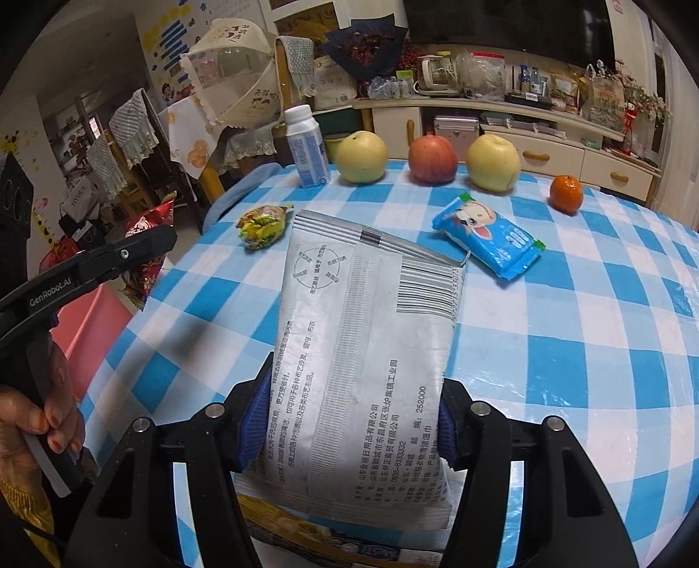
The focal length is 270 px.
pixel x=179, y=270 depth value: 328 mm.
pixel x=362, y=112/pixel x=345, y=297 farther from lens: Pixel x=362, y=112.
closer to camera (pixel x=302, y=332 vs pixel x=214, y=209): Pixel x=302, y=332.
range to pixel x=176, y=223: 1623 mm.
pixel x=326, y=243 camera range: 126 mm.
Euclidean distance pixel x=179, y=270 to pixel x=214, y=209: 154 mm.
